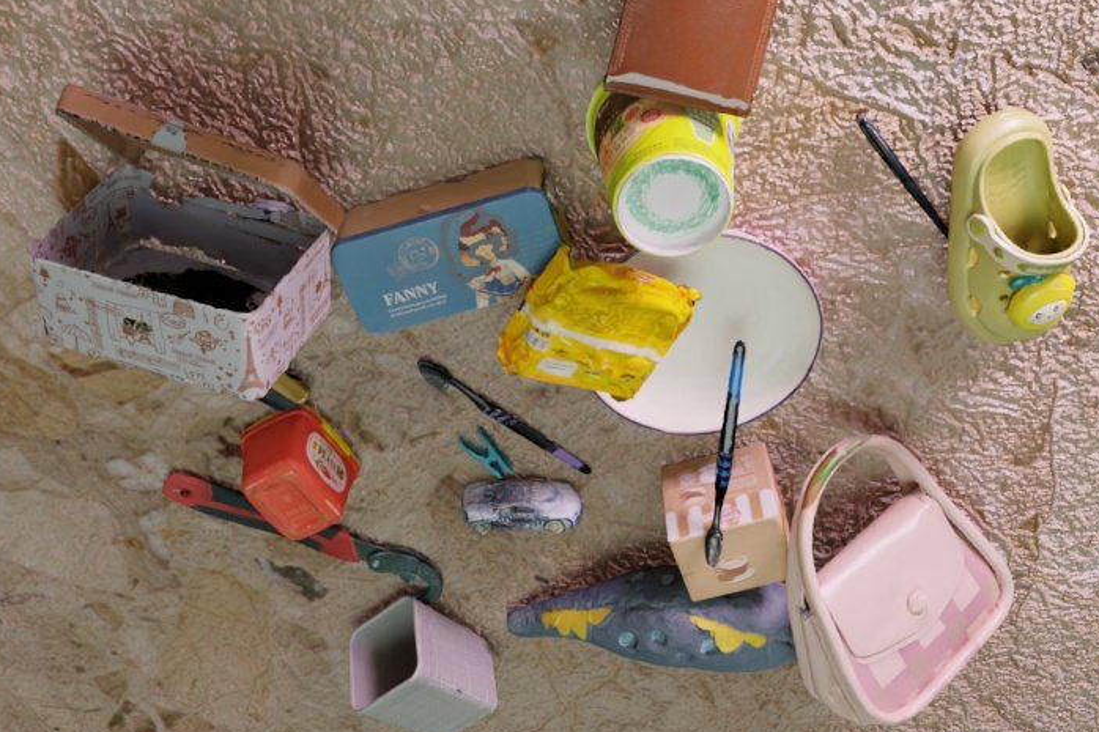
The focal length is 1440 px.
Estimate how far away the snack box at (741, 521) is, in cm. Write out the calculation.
Opposite edges: (708, 456), (744, 591)
Physical size ≈ 11.8 cm
Size in pixels = √((744 − 708)² + (591 − 456)²) = 140 px
Depth = focal length × physical size / size in pixels = 1440 × 11.8 / 140 = 121.4 cm
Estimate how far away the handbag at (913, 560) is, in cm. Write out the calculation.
Opposite edges: (884, 435), (884, 723)
Physical size ≈ 24.0 cm
Size in pixels = 723 − 435 = 288 px
Depth = focal length × physical size / size in pixels = 1440 × 24.0 / 288 = 120.0 cm
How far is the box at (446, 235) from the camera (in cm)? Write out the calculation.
Opposite edges: (334, 276), (556, 210)
Physical size ≈ 17.2 cm
Size in pixels = √((556 − 334)² + (276 − 210)²) = 232 px
Depth = focal length × physical size / size in pixels = 1440 × 17.2 / 232 = 106.8 cm
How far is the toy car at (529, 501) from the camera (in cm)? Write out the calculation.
Opposite edges: (461, 503), (582, 507)
Physical size ≈ 10.4 cm
Size in pixels = √((582 − 461)² + (507 − 503)²) = 121 px
Depth = focal length × physical size / size in pixels = 1440 × 10.4 / 121 = 123.8 cm
